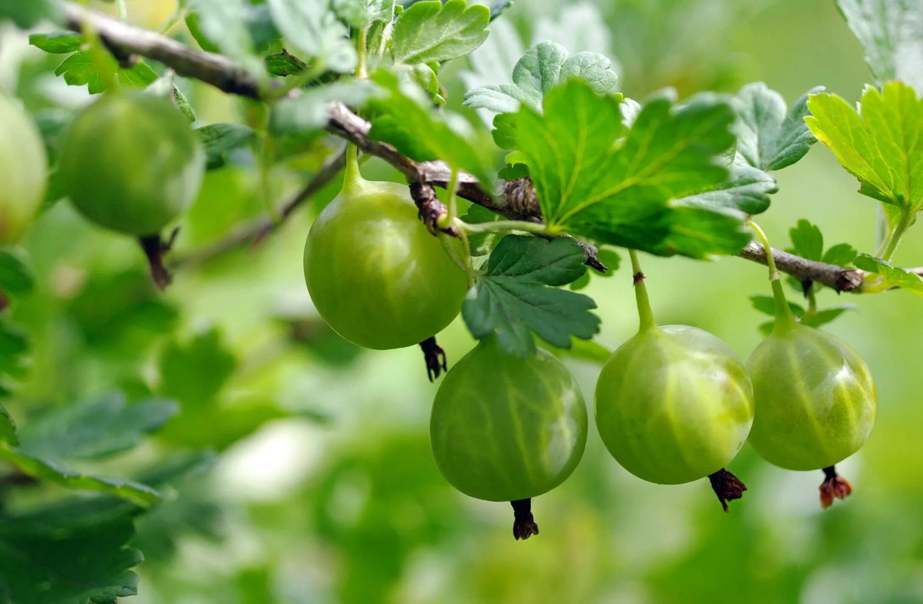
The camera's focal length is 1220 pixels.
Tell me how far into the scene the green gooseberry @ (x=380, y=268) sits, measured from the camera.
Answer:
about 156 millimetres
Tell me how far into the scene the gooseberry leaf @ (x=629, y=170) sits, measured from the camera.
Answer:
about 152 millimetres
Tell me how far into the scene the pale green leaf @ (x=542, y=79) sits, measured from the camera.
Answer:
about 178 millimetres
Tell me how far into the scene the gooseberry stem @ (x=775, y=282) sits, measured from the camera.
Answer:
about 180 millimetres
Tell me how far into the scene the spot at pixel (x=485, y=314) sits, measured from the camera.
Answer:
about 152 millimetres
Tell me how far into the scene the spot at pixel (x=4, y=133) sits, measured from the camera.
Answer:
about 131 millimetres
